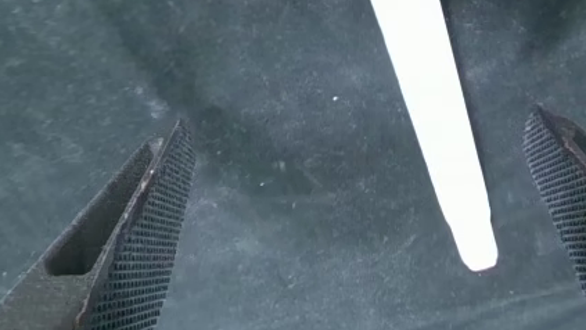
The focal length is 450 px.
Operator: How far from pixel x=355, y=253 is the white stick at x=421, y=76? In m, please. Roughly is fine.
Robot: 0.07 m
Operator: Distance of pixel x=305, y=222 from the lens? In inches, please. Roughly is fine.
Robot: 6 in
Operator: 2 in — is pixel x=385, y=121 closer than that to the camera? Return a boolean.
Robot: false
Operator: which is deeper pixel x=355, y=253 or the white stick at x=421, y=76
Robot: pixel x=355, y=253
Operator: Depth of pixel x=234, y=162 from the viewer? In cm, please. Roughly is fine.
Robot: 14 cm
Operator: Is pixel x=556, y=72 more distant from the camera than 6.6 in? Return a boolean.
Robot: false
